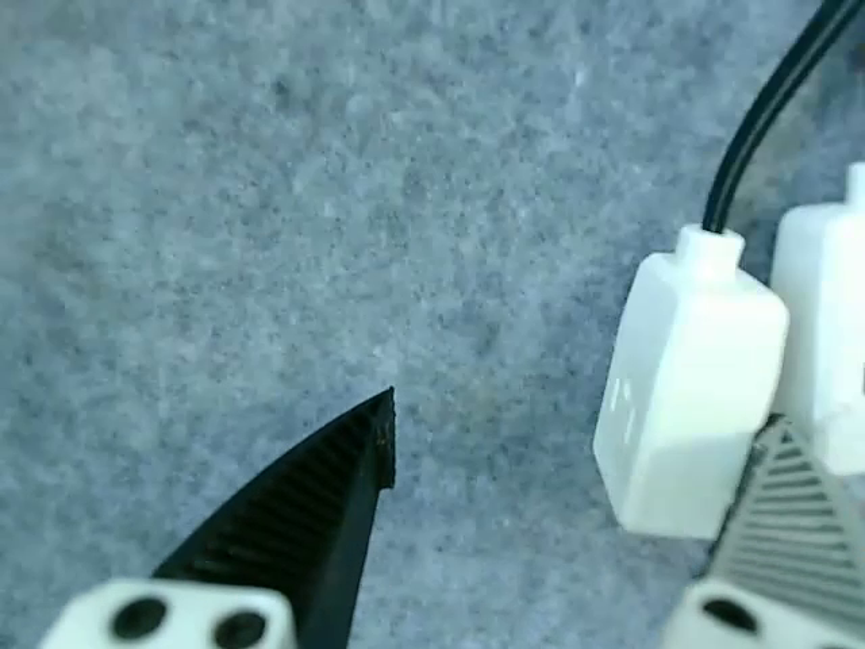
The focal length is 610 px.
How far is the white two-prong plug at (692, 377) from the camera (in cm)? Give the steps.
Physical size ≈ 5.6 cm
Edges: (658, 534), (724, 234)
Size in pixels = √((724 - 658)² + (534 - 234)²) = 307 px
Distance from the camera = focal length × physical size / size in pixels = 610 × 5.6 / 307 = 11.1 cm
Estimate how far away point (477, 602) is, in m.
0.158
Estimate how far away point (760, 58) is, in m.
0.105
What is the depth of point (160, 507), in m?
0.145
